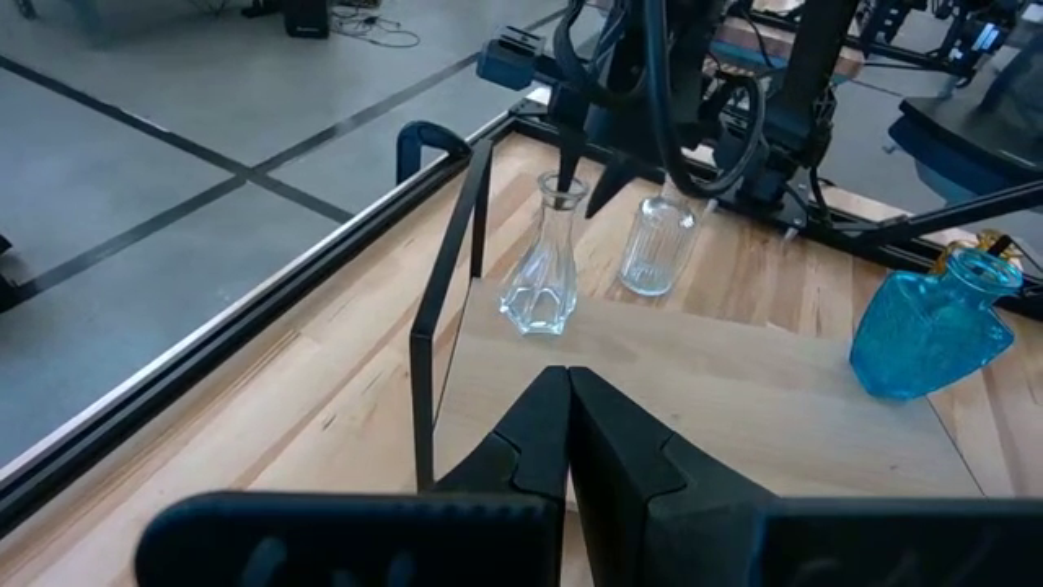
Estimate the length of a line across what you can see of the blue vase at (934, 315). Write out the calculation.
True size: about 8.6 cm
Endpoints: (920, 275), (957, 379)
Size in the image = sqrt((957 - 920)^2 + (379 - 275)^2) = 110 px
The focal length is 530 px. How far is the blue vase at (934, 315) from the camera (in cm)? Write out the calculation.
Distance from the camera = focal length * true size / size in the image = 530 * 8.6 / 110 = 41.4 cm
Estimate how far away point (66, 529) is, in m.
0.324
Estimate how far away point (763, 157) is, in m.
0.663
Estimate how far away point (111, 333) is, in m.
1.450
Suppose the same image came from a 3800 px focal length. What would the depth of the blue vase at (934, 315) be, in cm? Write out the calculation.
Distance from the camera = focal length * true size / size in the image = 3800 * 8.6 / 110 = 297.1 cm
